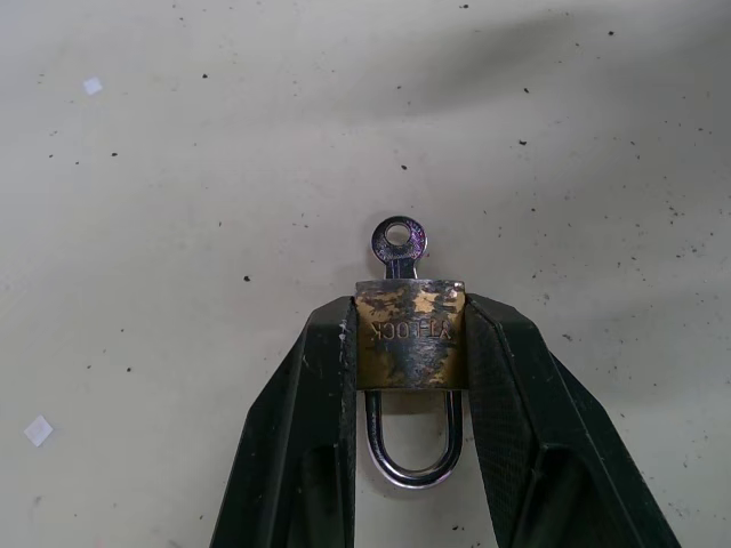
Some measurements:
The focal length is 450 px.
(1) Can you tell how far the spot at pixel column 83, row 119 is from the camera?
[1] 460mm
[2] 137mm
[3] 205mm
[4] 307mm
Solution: [2] 137mm
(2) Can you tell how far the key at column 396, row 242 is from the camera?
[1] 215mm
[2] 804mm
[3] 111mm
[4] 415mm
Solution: [3] 111mm
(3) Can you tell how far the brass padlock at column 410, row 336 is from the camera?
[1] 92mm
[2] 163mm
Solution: [1] 92mm
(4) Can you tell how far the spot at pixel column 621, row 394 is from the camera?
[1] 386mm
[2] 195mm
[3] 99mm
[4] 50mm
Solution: [3] 99mm
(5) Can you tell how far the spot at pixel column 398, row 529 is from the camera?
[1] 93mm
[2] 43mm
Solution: [1] 93mm
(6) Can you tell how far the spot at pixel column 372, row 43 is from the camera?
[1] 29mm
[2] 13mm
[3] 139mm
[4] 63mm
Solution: [3] 139mm
